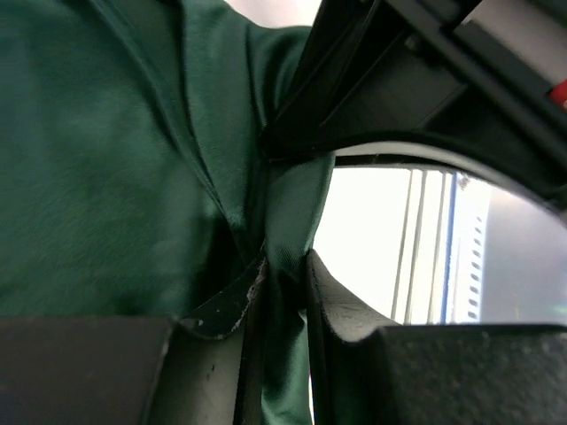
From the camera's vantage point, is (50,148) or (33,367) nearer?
(33,367)

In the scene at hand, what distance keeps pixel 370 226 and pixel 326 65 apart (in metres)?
0.115

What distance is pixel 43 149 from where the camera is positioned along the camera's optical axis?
11.1 cm

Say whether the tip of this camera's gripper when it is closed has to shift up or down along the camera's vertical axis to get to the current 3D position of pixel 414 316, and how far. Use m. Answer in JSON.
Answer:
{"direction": "down", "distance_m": 0.053}

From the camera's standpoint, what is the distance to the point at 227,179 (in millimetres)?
149

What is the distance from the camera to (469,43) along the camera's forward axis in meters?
0.078

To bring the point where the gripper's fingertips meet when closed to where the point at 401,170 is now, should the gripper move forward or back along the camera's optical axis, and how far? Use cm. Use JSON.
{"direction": "forward", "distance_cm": 9.8}

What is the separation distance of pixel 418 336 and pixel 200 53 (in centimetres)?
14.6

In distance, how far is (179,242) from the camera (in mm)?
136

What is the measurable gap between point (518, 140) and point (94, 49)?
0.136m

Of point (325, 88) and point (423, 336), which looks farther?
point (325, 88)

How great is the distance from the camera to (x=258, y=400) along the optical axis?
95 millimetres

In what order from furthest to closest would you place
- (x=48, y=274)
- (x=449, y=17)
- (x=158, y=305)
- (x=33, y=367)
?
(x=158, y=305)
(x=48, y=274)
(x=449, y=17)
(x=33, y=367)

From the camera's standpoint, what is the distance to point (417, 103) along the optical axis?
9.5cm

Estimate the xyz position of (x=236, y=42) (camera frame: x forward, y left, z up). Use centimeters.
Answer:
(15.8, 2.4, 7.8)

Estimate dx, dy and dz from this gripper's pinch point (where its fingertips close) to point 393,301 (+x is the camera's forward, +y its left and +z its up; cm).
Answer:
(7.8, -7.1, -3.9)

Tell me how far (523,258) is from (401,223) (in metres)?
0.235

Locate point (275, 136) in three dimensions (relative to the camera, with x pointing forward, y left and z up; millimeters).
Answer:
(149, 5, 33)

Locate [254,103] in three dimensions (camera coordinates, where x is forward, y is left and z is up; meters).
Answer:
(0.160, 0.016, 0.051)

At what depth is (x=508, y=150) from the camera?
0.235ft

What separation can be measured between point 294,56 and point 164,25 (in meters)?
0.059

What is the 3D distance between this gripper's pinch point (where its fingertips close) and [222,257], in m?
0.027

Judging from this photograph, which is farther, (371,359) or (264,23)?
(264,23)

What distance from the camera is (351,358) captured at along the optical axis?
4.5 centimetres

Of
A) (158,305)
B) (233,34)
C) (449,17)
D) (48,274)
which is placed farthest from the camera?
(233,34)

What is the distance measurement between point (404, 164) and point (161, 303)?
0.349 feet

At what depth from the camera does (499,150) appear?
0.073 metres
